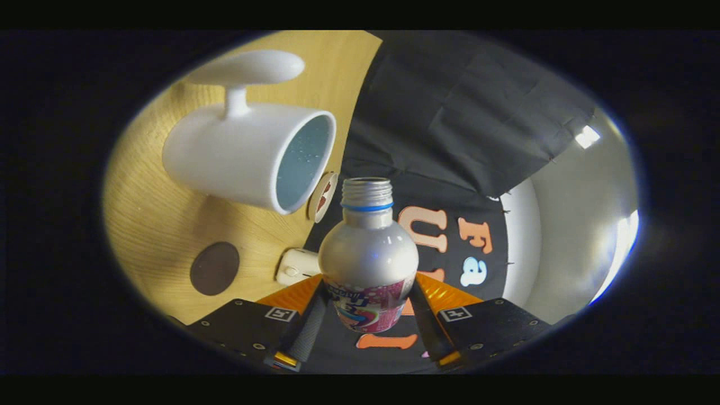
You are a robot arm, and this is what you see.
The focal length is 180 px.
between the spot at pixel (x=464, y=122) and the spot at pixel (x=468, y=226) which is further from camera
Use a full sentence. Of the two, the spot at pixel (x=464, y=122) and the spot at pixel (x=468, y=226), the farther is the spot at pixel (x=468, y=226).
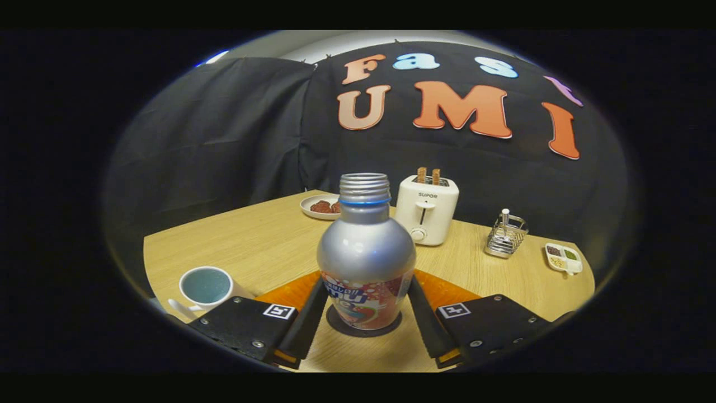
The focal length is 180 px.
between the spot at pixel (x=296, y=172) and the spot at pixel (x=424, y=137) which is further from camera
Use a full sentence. Of the two, the spot at pixel (x=296, y=172) and the spot at pixel (x=424, y=137), the farther is the spot at pixel (x=296, y=172).
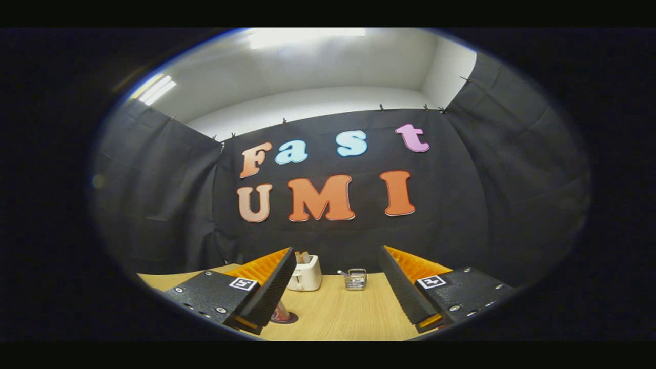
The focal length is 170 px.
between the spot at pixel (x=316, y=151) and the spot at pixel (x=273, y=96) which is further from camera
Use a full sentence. Of the two, the spot at pixel (x=316, y=151) and the spot at pixel (x=273, y=96), the farther is the spot at pixel (x=273, y=96).
